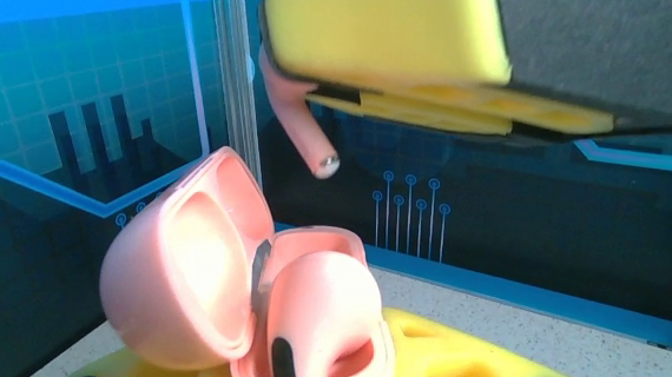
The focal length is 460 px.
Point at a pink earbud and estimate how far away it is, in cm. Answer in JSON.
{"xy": [324, 302], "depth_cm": 5.6}
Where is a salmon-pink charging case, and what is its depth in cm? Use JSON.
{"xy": [177, 284], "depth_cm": 4.7}
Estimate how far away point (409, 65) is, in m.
0.068
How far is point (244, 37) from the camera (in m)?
0.755
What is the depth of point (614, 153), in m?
0.557
